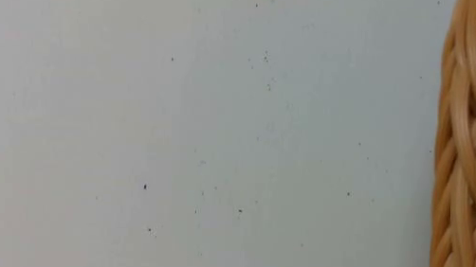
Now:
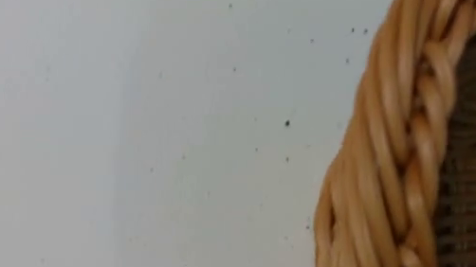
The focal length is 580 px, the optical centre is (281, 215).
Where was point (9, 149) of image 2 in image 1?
out of view
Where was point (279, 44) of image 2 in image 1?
out of view
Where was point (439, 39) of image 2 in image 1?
out of view
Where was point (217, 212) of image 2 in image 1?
[199, 28]
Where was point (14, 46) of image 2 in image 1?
out of view
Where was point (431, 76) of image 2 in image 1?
out of view
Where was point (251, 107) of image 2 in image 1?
out of view
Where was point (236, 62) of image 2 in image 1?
out of view
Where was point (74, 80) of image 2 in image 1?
out of view
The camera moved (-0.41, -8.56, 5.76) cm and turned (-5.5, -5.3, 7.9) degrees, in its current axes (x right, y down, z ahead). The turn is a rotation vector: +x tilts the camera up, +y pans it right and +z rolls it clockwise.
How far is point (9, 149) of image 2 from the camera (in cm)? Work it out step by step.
Same point in image 1: out of view, so can't triangulate
Depth by eye ~ 13.5 cm
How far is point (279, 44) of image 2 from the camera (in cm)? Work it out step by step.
Same point in image 1: out of view, so can't triangulate
Depth by eye ~ 16.1 cm
